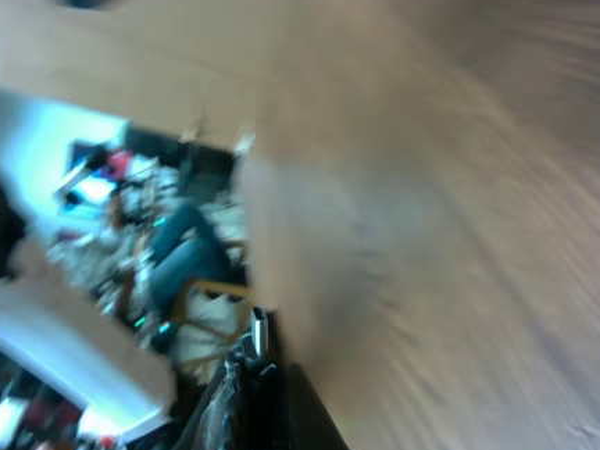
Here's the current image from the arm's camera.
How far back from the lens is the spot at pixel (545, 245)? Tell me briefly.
Measured from the camera, the spot at pixel (545, 245) is 25.4cm away.
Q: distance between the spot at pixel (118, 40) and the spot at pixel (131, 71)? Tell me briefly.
Going straight from the spot at pixel (118, 40) to the spot at pixel (131, 71) covers 5.4cm.
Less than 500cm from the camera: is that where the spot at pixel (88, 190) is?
Yep.
